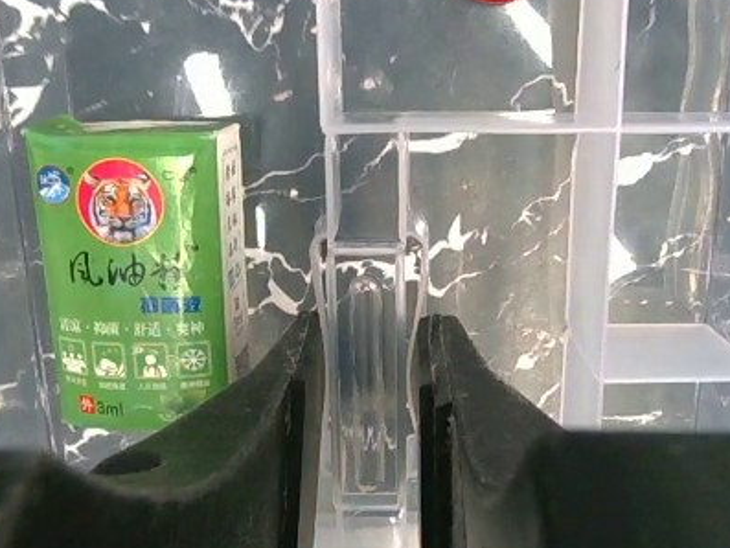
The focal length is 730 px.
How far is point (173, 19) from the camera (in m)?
0.269
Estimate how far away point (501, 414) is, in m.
0.089
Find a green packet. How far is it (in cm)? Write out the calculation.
Pixel: (140, 199)
Edges: (44, 275), (243, 267)
Size in pixels = sqrt((243 - 44)^2 + (275 - 267)^2) = 199 px
Actual size ≈ 3.4 cm
Distance from the camera = focal length * actual size / size in pixels = 730 * 3.4 / 199 = 12.5 cm
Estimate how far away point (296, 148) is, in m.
0.275
